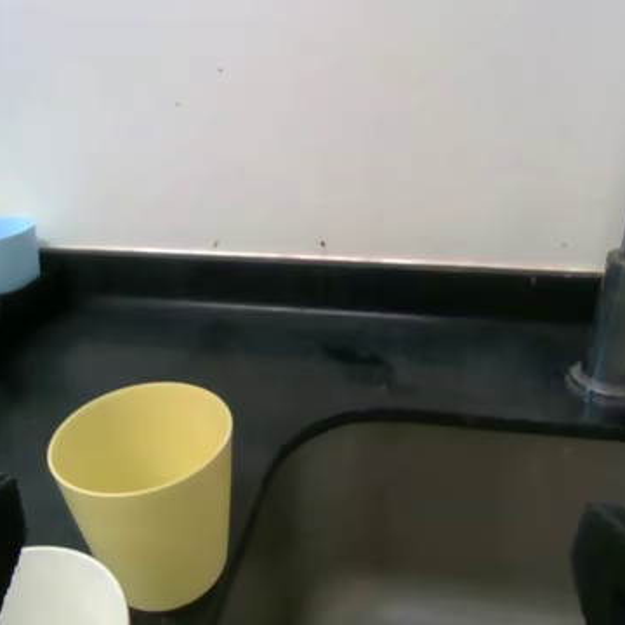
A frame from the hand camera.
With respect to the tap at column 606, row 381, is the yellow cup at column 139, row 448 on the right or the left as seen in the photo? Left.
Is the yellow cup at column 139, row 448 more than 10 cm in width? No.
